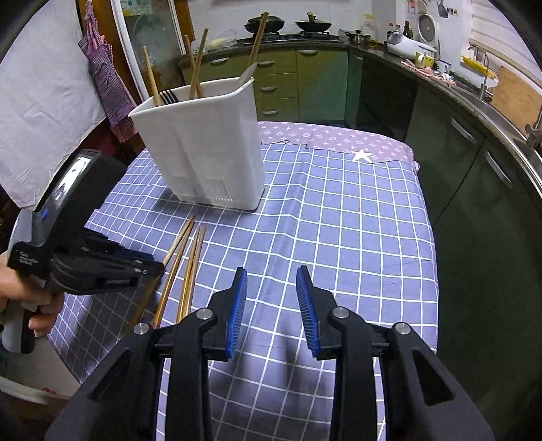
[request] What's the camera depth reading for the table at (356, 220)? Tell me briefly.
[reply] 255 mm.
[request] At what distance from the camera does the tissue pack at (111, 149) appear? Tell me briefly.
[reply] I don't see any tissue pack in this image.
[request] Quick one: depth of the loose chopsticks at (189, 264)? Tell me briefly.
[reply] About 236 mm.
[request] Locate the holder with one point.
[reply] (203, 145)
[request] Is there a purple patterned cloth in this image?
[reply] Yes
